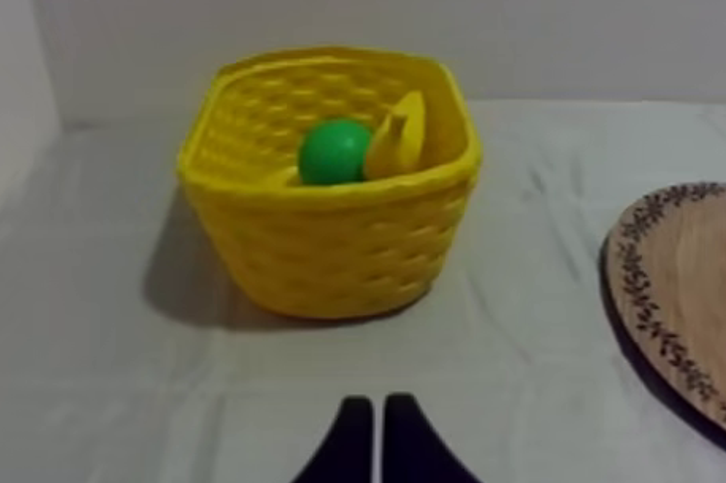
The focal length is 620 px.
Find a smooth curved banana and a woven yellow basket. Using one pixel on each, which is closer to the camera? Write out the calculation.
Smooth curved banana: at (398, 133), depth ≈ 44.5 cm
Woven yellow basket: at (330, 231), depth ≈ 35.3 cm
Depths: 35.3 < 44.5
Closer to the camera: woven yellow basket
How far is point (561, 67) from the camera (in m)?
0.664
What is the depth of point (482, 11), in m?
0.625
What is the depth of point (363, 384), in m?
0.374
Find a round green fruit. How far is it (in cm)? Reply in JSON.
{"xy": [338, 152], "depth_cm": 46.9}
